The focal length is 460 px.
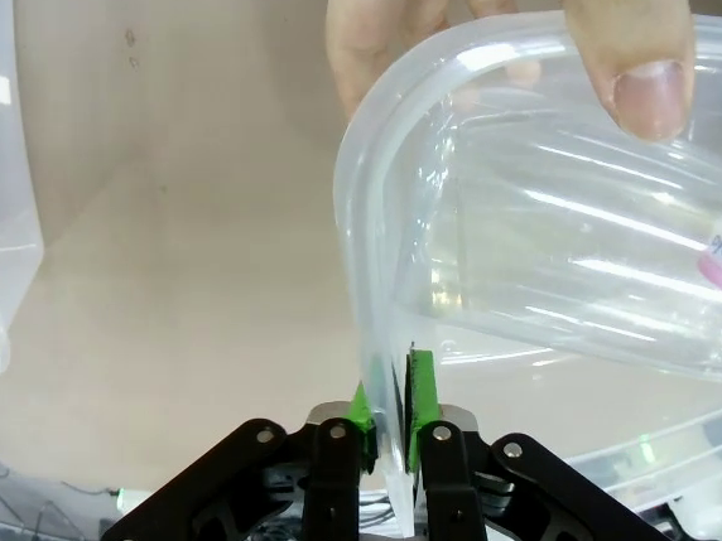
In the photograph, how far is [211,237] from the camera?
0.270 meters

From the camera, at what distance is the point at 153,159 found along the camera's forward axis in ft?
0.785

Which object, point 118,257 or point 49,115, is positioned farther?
point 118,257

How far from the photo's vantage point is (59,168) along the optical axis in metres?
0.233

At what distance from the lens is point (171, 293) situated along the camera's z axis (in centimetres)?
28.8

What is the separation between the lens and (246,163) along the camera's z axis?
0.247 meters

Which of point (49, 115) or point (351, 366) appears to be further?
point (351, 366)

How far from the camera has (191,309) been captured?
29.7 centimetres

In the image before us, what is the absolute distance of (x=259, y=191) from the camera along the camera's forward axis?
0.257m

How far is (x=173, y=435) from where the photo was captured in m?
0.369

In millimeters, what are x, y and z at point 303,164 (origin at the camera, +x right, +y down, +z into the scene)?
(-32, -59, 250)

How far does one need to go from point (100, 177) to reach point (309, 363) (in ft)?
0.640

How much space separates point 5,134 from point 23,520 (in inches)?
129.89

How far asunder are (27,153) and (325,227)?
0.198 meters

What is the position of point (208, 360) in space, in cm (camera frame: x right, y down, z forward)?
(-11.3, 6.6, 32.2)

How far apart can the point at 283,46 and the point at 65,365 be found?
29.9 centimetres

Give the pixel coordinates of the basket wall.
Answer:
(376,188)

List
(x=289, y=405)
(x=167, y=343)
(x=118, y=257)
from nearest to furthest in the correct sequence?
(x=118, y=257) < (x=167, y=343) < (x=289, y=405)
